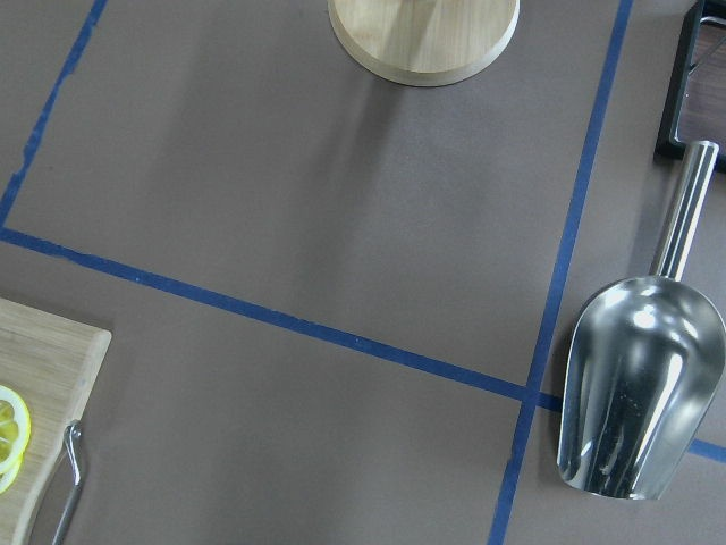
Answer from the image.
What is the distance between the metal scoop @ (x=641, y=385) and the spot at (x=702, y=207), measured point to point? -> I get 6.0 inches.
From this vantage point, how far off is the metal scoop @ (x=641, y=385)? -> Around 12.9 inches.
how far is it the spot at (x=153, y=36) to the spot at (x=710, y=352) -> roughly 17.7 inches
Looking at this photo, would you say the spot at (x=225, y=220) is nearer to the camera than the spot at (x=710, y=352)? Return a boolean. -> false
Say the depth of the spot at (x=702, y=207). -> 15.2 inches from the camera.
20 inches — is the spot at (x=226, y=279) closer than that to the camera? Return a boolean. -> true
